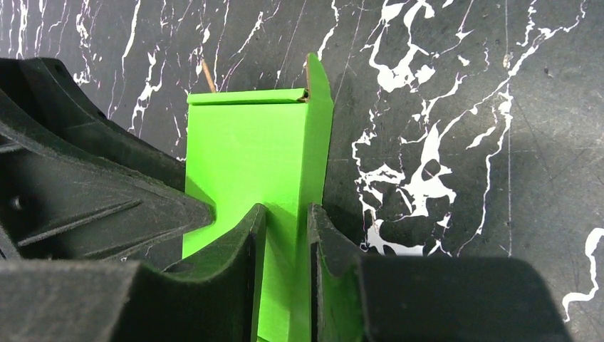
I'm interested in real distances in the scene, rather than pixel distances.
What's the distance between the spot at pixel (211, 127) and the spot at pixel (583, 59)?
approximately 0.160 metres
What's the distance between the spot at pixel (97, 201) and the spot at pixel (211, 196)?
approximately 0.054 metres
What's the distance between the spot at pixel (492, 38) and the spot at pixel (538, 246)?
approximately 0.081 metres
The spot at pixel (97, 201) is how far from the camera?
approximately 0.146 metres
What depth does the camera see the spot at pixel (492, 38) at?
approximately 0.120 metres
